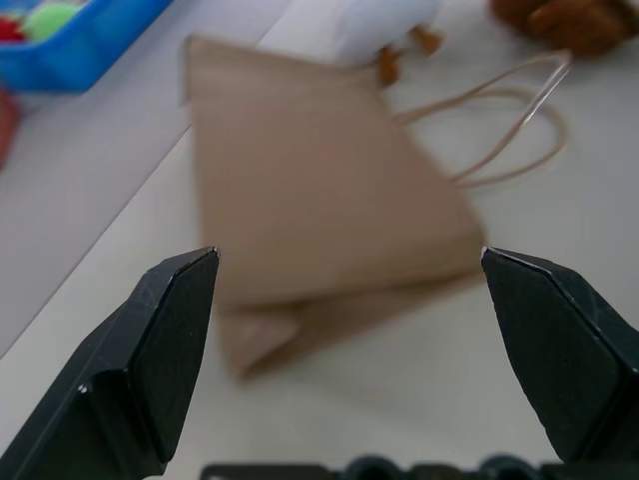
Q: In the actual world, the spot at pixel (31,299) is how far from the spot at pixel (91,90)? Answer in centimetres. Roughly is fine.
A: 27 cm.
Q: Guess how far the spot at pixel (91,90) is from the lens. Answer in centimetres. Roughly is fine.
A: 44 cm.
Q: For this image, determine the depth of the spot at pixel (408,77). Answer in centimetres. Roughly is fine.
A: 32 cm.
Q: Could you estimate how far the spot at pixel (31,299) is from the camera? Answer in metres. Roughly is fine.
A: 0.28 m.
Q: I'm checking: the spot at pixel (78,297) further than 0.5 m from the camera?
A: No.
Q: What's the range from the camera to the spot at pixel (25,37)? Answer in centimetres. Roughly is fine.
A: 46 cm.
